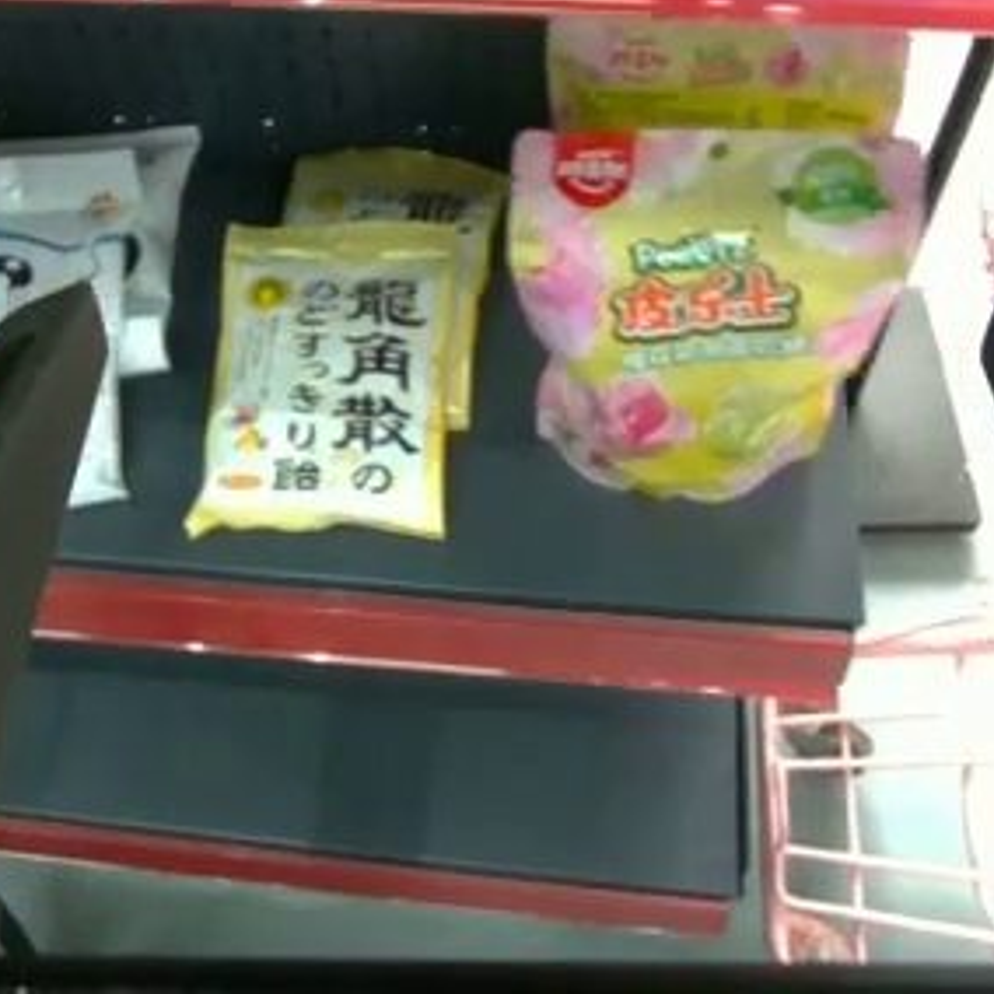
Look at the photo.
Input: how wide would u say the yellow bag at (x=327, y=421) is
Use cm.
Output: 12.6 centimetres.
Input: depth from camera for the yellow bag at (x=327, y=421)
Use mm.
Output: 610 millimetres.
